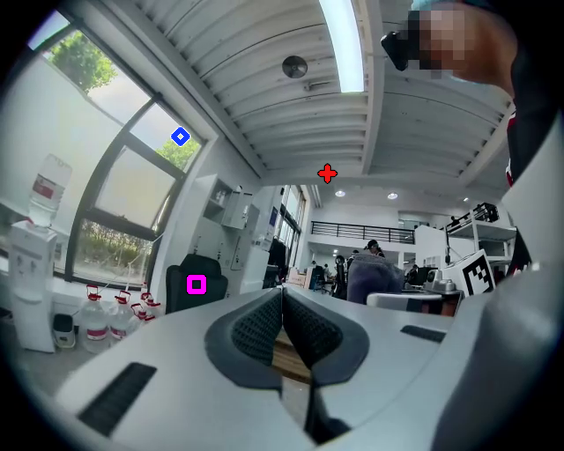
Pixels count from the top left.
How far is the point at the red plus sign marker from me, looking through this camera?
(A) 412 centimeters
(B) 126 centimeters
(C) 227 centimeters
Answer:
C
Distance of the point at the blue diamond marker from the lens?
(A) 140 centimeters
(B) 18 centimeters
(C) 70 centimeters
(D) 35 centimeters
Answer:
A
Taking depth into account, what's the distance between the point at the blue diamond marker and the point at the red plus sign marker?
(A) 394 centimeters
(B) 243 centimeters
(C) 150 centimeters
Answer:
B
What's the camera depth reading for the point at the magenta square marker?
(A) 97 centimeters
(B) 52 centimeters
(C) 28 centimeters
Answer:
A
